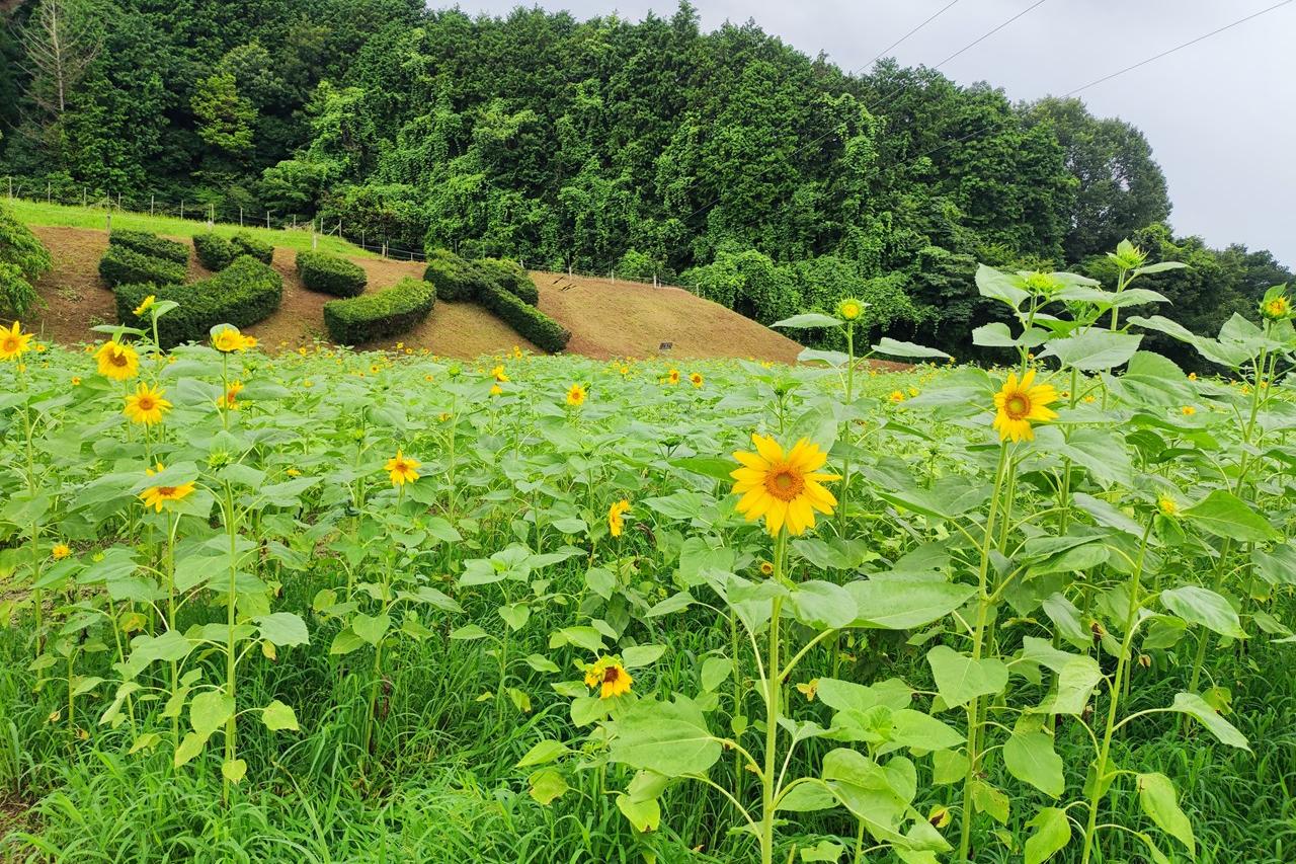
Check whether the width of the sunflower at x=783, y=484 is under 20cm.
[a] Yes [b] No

a

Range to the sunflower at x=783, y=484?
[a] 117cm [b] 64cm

a

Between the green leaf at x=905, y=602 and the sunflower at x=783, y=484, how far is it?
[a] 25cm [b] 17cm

a

